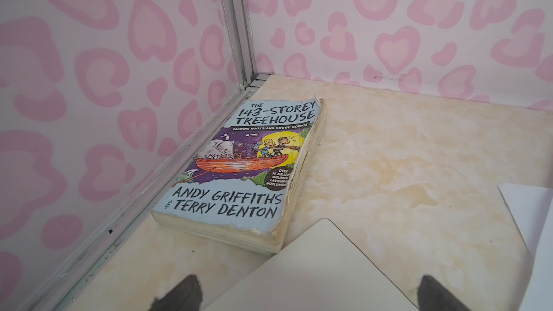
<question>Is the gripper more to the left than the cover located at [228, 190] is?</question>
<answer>no</answer>
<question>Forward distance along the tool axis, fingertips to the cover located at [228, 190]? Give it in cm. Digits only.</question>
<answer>12</answer>
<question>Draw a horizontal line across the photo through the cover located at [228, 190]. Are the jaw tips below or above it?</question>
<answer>below</answer>
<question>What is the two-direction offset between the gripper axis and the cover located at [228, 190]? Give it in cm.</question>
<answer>left 7; down 4</answer>
